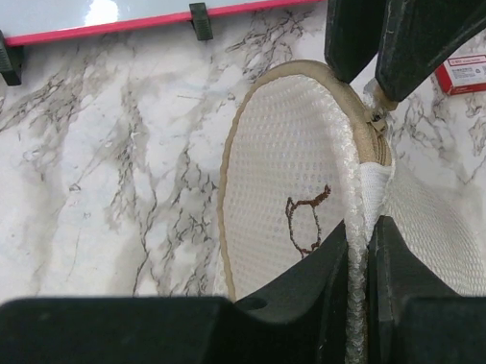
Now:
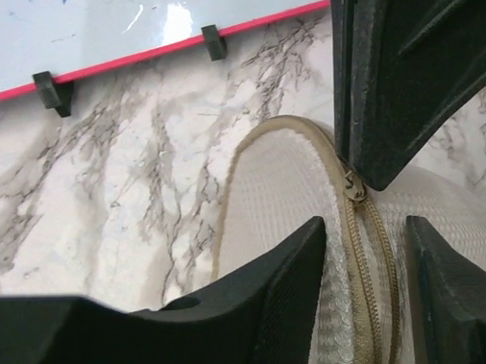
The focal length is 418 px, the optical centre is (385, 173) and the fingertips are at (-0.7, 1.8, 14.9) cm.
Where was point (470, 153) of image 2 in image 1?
[459, 153]
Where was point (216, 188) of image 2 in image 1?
[198, 175]
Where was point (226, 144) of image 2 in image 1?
[209, 129]
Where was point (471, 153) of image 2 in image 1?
[460, 153]
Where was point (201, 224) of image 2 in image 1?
[180, 212]
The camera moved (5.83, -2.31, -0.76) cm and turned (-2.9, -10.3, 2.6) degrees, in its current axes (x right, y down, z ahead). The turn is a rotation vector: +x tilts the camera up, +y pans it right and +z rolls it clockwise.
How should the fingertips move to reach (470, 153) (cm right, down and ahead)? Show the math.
Same point in image 1: (459, 153)
Lens distortion: small
With the camera's turn undone = (459, 153) rotated by (2.9, 10.3, -2.6) degrees = (539, 125)
Disparity in x = 539 − 470 = 69 px
Pixels from centre = 539 − 385 = 154 px
Depth = (focal length × move right − pixels from centre × move ahead) / disparity = (418 × 5.83 − 154 × (-0.76)) / 69 = (2436.94 − (-117.04)) / 69 = 2553.98 / 69 = 37.0 cm
Right of the camera = (x − centre x) × depth / focal length = (470 − 385) × 37.0 / 418 = 7.5 cm
Down from the camera = (y − centre y) × depth / focal length = (153 − 173) × 37.0 / 418 = -1.8 cm
From the fingertips = (right, down, depth) − fingertips = (7.5, -1.8, 37.0) − (-0.7, 1.8, 14.9) = (8.2, -3.6, 22.1) cm
Would the fingertips close on that exact spot? no
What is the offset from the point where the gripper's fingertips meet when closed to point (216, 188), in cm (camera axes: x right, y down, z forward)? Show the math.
Same point in image 1: (198, 175)
Lens distortion: small
With the camera's turn undone = (198, 175) rotated by (2.9, 10.3, -2.6) degrees = (282, 161)
Disparity in x = 282 − 216 = 66 px
Pixels from centre = 282 − 385 = -103 px
Depth = (focal length × move right − pixels from centre × move ahead) / disparity = (418 × 5.83 − (-103) × (-0.76)) / 66 = (2436.94 − 78.28) / 66 = 2358.66 / 66 = 35.7 cm
Right of the camera = (x − centre x) × depth / focal length = (216 − 385) × 35.7 / 418 = -14.4 cm
Down from the camera = (y − centre y) × depth / focal length = (188 − 173) × 35.7 / 418 = 1.3 cm
From the fingertips = (right, down, depth) − fingertips = (-14.4, 1.3, 35.7) − (-0.7, 1.8, 14.9) = (-13.7, -0.5, 20.8) cm
Would the fingertips close on that exact spot? no
